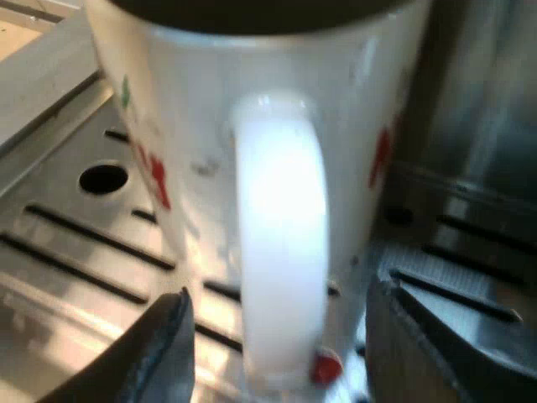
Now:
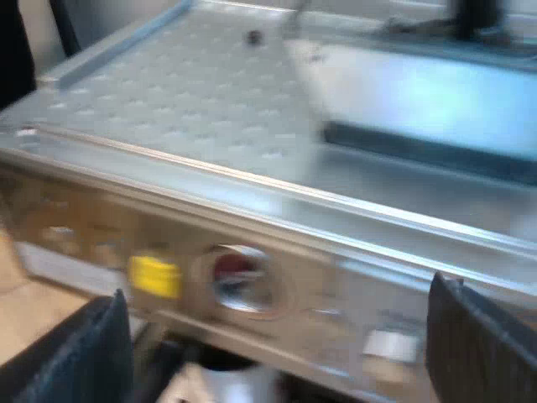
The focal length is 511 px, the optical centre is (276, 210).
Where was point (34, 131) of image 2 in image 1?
out of view
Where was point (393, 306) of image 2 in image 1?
out of view
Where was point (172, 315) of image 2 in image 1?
out of view
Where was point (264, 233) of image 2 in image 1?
out of view
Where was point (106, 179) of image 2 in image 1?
out of view
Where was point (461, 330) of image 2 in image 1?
on the gripper
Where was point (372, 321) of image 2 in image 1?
out of view
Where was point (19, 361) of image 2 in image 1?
on the gripper
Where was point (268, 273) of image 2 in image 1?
out of view
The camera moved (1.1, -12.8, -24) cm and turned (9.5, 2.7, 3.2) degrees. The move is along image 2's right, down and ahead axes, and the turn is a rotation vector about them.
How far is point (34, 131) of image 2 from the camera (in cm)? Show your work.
Same point in image 1: out of view, so can't triangulate
Depth ~ 27.1 cm
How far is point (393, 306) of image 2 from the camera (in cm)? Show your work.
Same point in image 1: out of view, so can't triangulate
Depth ~ 19.8 cm
